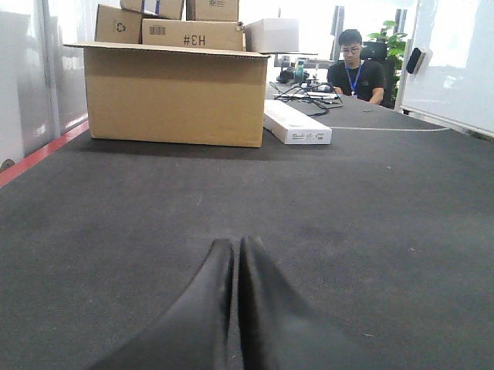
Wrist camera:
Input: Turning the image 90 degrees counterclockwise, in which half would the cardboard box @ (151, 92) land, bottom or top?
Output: Bottom
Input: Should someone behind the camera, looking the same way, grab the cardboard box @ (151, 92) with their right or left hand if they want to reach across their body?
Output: Right
